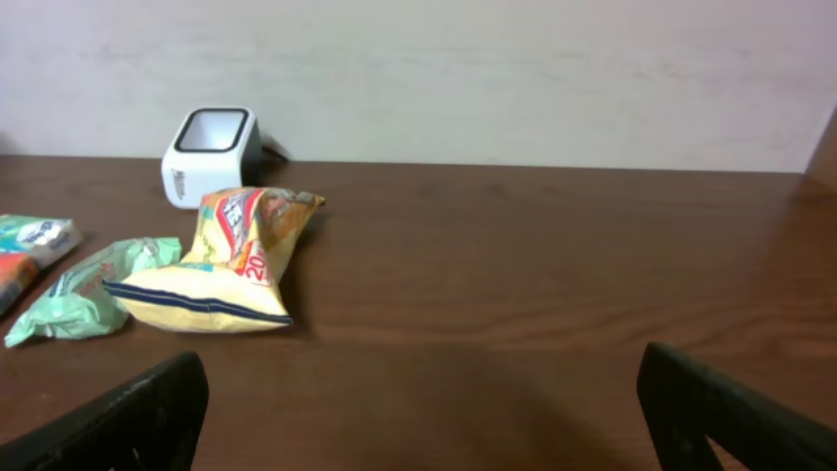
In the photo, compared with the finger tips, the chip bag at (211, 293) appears higher.
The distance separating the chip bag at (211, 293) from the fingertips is 0.238 meters.
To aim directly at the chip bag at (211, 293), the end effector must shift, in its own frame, down.
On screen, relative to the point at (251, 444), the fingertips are higher.
